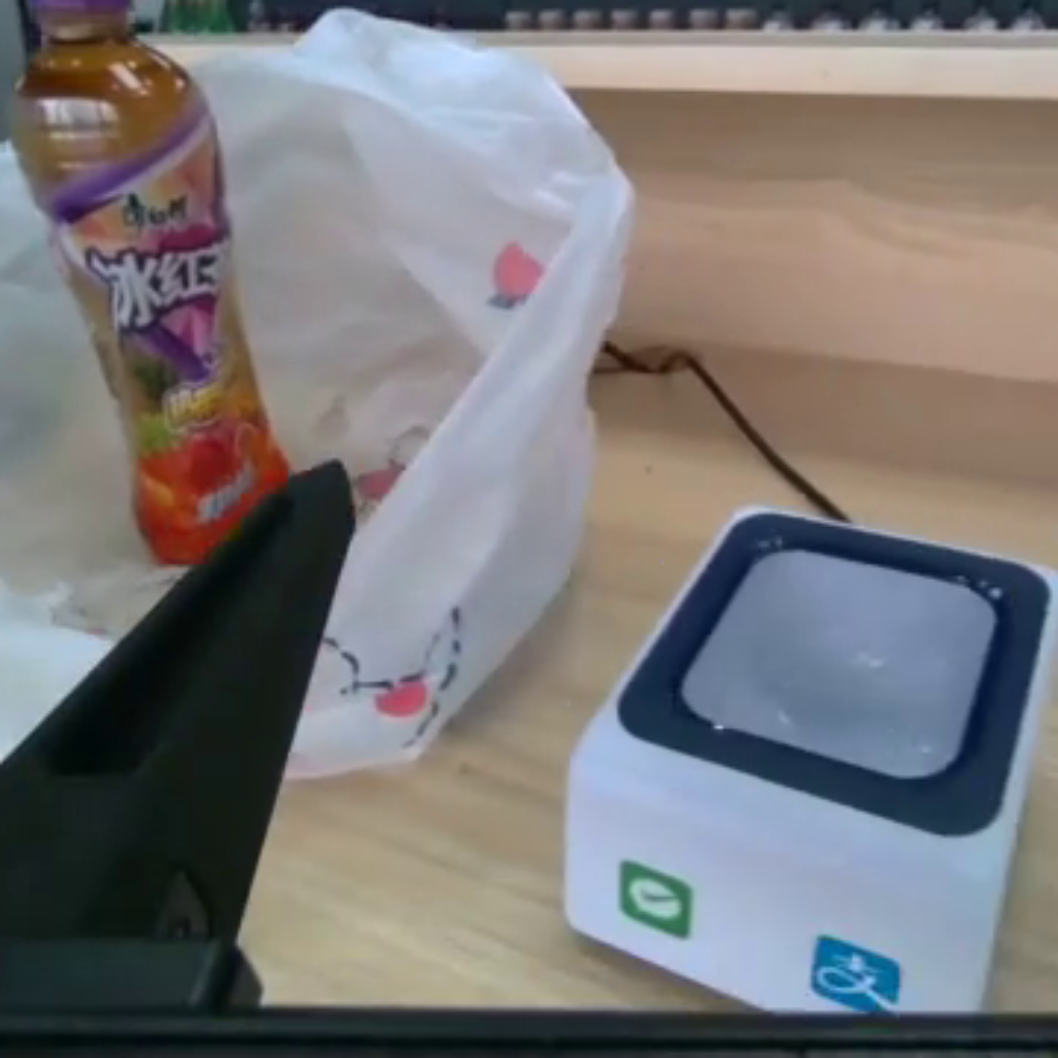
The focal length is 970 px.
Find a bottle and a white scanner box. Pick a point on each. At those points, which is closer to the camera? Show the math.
Bottle: at (113, 121), depth ~ 32.7 cm
White scanner box: at (797, 777), depth ~ 21.5 cm
Depths: 21.5 < 32.7
Answer: white scanner box
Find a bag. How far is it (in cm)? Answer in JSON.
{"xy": [424, 180], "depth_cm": 38.7}
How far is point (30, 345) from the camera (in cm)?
45.0
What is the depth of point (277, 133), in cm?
40.5
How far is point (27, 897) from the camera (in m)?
0.066
